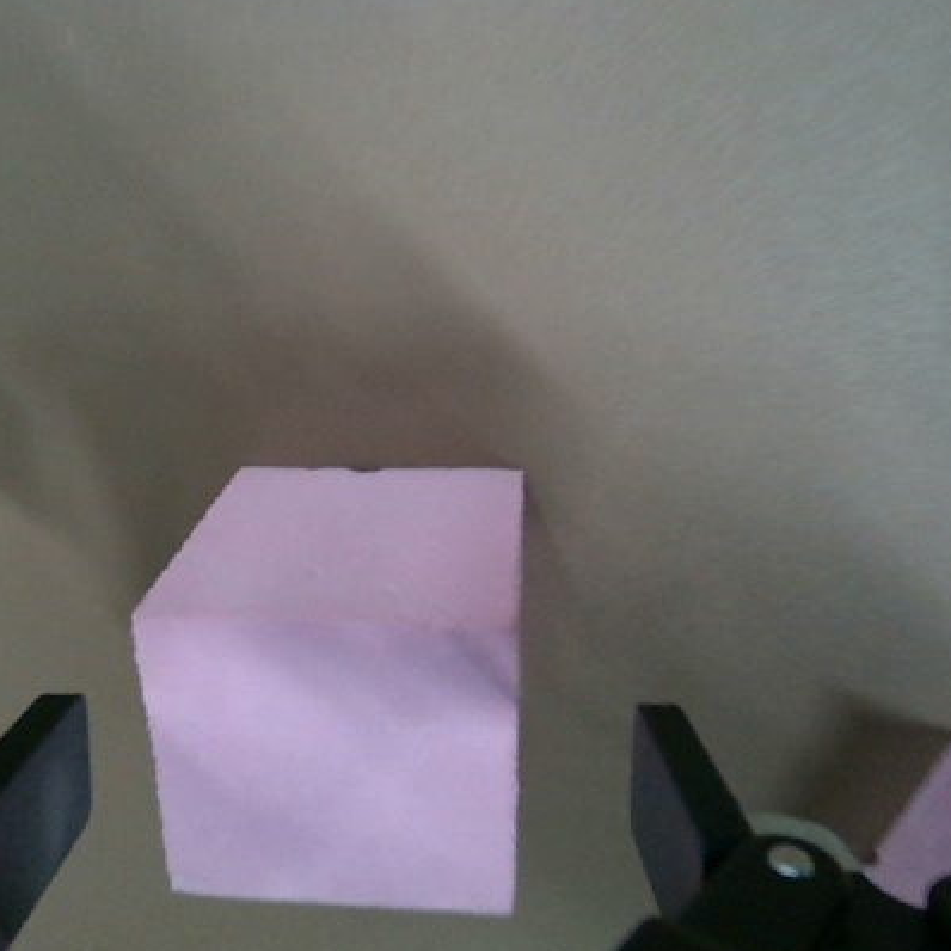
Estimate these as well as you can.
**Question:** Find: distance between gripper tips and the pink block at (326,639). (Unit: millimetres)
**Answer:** Estimated at 33 millimeters.

